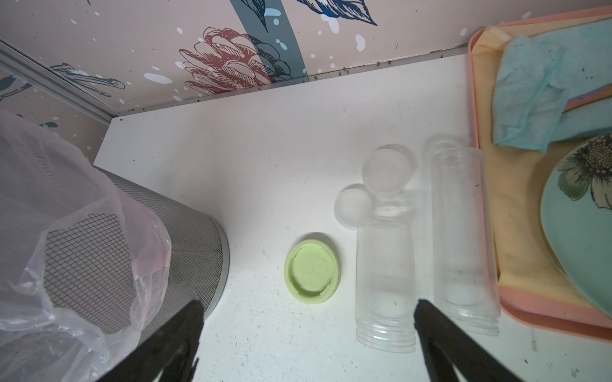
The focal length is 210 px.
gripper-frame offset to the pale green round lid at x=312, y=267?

Right: 0.6 centimetres; down: 14.1 centimetres; forward: 16.3 centimetres

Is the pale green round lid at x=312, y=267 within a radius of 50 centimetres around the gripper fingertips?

Yes

